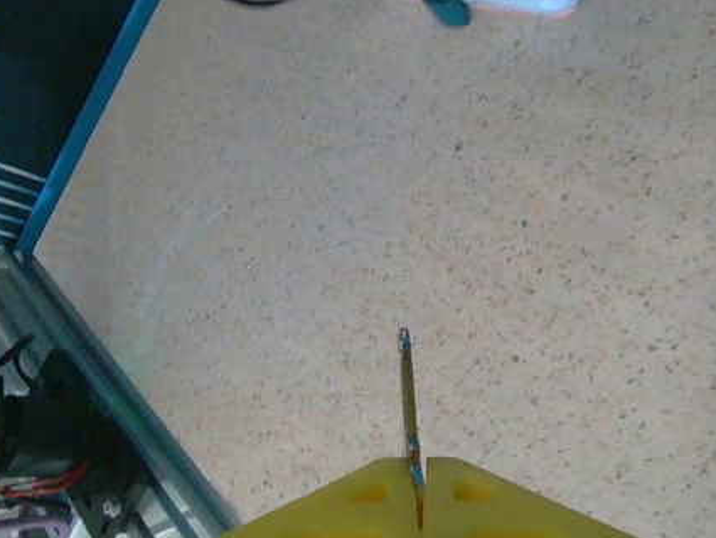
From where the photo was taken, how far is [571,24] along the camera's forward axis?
0.370 metres

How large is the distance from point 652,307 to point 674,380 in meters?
0.035

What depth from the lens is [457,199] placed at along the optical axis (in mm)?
393

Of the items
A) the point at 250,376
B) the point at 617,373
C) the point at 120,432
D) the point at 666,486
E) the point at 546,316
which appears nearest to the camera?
the point at 666,486

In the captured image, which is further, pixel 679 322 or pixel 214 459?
pixel 214 459

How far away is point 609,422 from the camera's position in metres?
0.305

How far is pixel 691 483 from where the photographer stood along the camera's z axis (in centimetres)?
27.6

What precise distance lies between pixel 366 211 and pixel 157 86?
32.8cm

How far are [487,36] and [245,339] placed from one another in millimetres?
267

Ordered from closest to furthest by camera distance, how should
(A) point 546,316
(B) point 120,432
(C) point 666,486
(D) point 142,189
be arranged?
(C) point 666,486, (A) point 546,316, (B) point 120,432, (D) point 142,189

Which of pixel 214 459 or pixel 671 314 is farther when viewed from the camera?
pixel 214 459

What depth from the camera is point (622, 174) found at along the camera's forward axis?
330 millimetres

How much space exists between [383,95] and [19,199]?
0.517m

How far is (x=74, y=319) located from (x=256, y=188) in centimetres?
25.0

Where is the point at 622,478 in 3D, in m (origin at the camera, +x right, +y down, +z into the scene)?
(0.121, 0.096, 0.295)

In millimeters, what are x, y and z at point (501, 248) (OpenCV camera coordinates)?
(81, -11, 366)

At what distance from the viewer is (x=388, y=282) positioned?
41.2 centimetres

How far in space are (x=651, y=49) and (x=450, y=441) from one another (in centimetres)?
23.6

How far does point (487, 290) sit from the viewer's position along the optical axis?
1.198 feet

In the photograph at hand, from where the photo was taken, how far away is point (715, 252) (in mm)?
292

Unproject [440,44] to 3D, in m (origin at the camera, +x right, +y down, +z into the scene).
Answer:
(0.055, -0.150, 0.433)

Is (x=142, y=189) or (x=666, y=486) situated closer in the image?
(x=666, y=486)

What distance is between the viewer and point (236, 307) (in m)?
0.497
